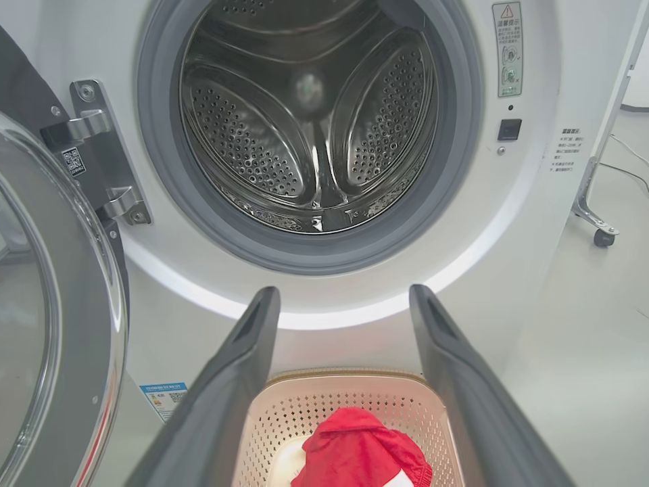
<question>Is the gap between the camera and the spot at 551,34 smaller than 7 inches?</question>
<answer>No</answer>
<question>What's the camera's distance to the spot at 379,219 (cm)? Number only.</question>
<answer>39.7</answer>
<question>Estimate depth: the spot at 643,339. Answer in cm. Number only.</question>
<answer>64.0</answer>
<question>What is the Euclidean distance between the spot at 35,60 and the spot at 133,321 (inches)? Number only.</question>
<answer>11.0</answer>
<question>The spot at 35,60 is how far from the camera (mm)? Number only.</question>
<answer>256</answer>
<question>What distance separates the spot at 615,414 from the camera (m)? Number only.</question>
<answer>0.513</answer>
